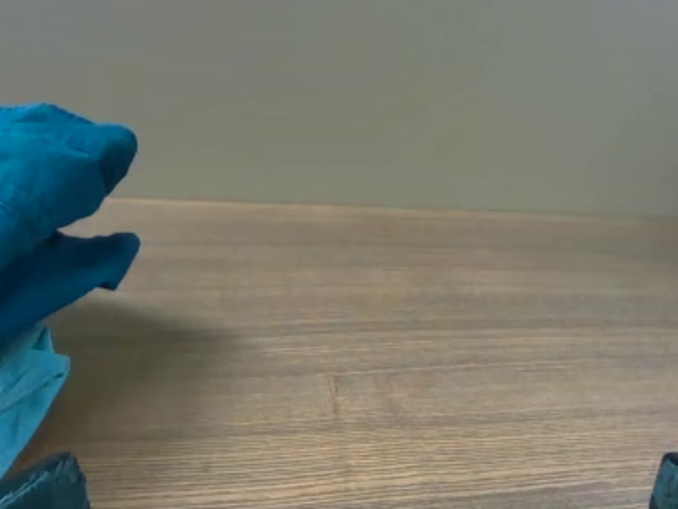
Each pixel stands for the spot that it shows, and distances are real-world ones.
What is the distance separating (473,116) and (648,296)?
246 mm

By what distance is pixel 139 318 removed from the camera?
42.1 centimetres

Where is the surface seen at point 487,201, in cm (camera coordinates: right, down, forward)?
(16.8, -6.0, 65.5)

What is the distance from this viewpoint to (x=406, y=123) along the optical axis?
1.956ft

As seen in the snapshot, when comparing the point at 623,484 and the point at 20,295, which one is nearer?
the point at 20,295

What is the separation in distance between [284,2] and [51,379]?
1.202ft

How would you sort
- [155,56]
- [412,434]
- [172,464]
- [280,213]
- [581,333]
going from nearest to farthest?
[172,464], [412,434], [581,333], [155,56], [280,213]

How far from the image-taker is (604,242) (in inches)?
24.19

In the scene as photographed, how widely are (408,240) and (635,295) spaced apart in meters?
0.22

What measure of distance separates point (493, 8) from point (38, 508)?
56.7 centimetres

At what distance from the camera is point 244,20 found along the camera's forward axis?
52.8 centimetres

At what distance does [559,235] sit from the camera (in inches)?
24.47

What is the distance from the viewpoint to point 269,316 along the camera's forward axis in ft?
1.44

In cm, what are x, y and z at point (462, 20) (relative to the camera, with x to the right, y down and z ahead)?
(11.7, -21.9, 55.0)

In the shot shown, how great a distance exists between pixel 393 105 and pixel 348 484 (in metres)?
0.39

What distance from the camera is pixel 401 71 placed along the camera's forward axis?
56.7cm

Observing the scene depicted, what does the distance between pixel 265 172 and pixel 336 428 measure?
32.9cm

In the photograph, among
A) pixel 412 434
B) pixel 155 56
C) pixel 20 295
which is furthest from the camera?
pixel 155 56

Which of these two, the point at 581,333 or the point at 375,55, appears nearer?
the point at 581,333

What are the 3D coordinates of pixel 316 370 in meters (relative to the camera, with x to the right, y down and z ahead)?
(-0.014, 0.077, 0.387)

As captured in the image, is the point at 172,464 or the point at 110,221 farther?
the point at 110,221

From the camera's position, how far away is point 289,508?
29.1 cm

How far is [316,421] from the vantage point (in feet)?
1.14
